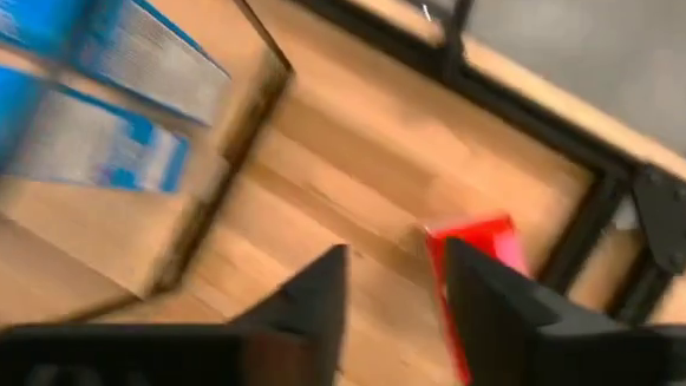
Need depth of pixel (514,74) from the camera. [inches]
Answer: Pixel (514,74) sits about 11.1in away.
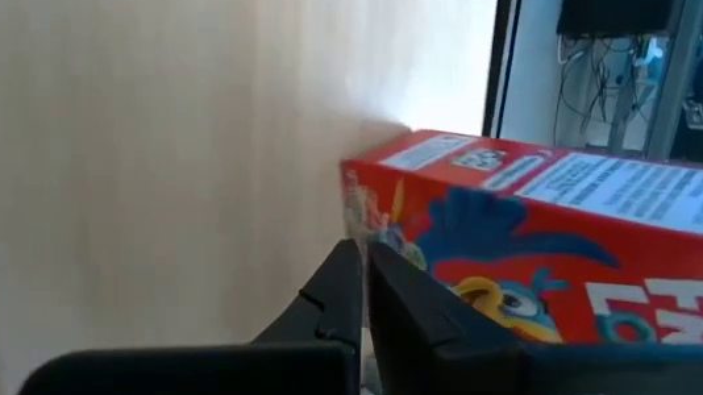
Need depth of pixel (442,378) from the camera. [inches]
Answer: Pixel (442,378) sits about 2.3in away.
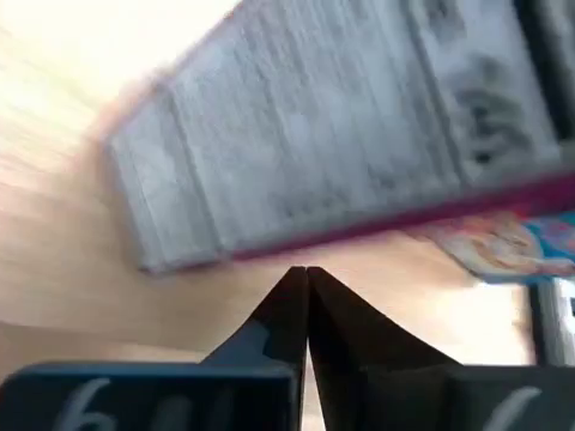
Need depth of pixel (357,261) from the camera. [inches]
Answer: Pixel (357,261) sits about 6.9in away.
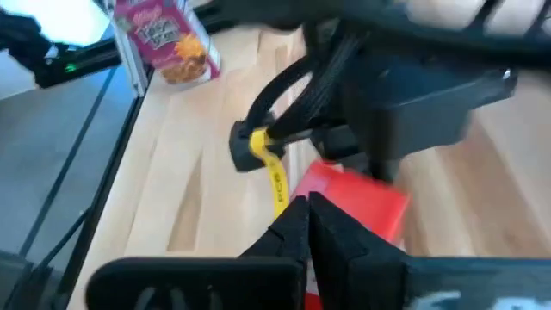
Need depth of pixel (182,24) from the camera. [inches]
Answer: Pixel (182,24) sits about 13.2in away.
